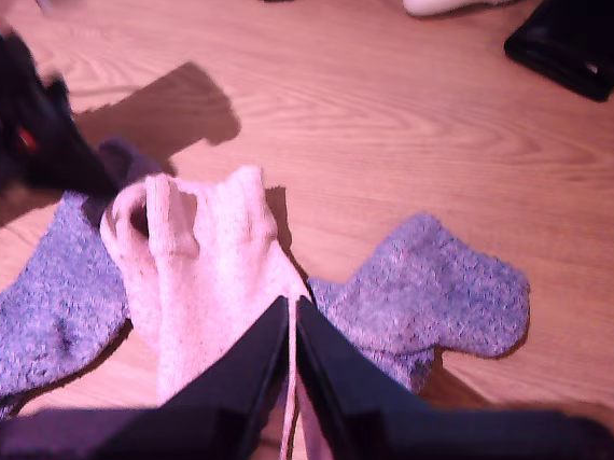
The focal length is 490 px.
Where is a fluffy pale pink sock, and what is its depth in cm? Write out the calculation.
Position in the image: (196, 251)
Edges: (148, 342), (305, 288)
Span in the image = √((305 - 148)² + (342 - 288)²) = 166 px
Actual span ≈ 10.4 cm
Distance from the camera = focal length · actual span / span in the image = 490 · 10.4 / 166 = 30.7 cm
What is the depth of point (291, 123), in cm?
40.4
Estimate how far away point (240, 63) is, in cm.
44.2
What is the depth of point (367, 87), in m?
0.42
